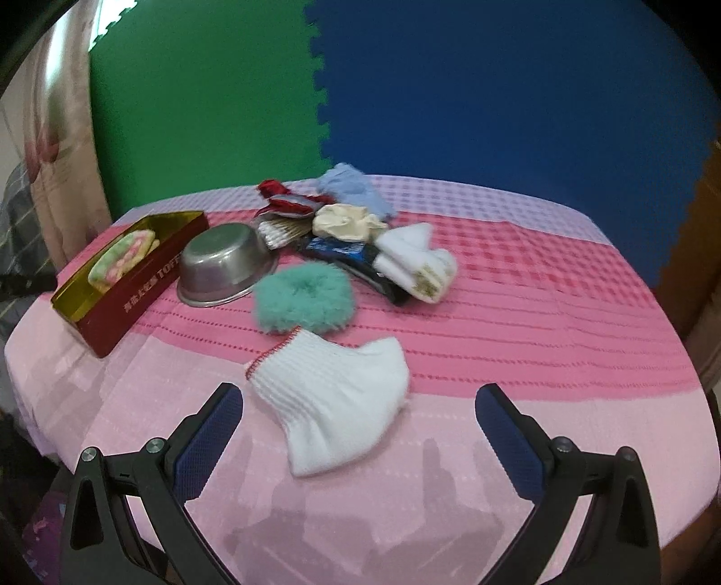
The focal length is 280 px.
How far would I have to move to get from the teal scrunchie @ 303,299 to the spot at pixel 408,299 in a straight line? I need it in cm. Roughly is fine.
10

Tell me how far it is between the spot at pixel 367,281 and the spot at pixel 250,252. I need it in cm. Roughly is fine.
13

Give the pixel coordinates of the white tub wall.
Not in view

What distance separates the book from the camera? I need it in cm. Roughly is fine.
Can't see any book

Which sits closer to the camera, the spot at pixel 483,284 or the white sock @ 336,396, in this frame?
white sock @ 336,396

